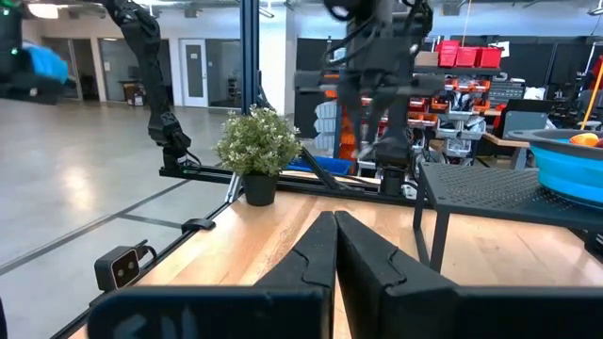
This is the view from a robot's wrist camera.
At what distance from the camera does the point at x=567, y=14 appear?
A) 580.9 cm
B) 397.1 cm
B

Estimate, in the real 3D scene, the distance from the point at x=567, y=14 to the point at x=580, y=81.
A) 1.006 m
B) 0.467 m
A

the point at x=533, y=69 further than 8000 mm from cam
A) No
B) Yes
A

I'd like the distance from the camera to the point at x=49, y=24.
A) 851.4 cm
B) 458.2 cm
B

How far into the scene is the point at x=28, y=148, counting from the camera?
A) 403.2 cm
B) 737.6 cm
A

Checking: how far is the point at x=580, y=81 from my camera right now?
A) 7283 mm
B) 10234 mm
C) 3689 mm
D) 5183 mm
C

